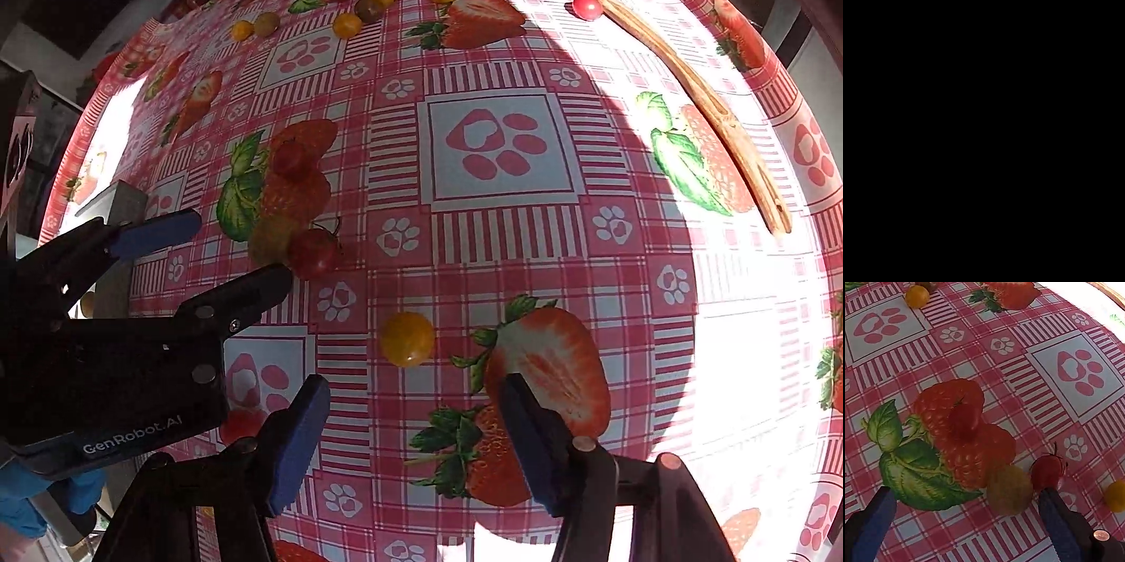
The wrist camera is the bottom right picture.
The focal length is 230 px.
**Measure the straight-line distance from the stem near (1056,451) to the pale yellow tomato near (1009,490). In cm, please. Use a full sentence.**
The straight-line distance between the stem near (1056,451) and the pale yellow tomato near (1009,490) is 5 cm.

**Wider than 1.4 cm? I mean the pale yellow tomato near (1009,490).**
yes

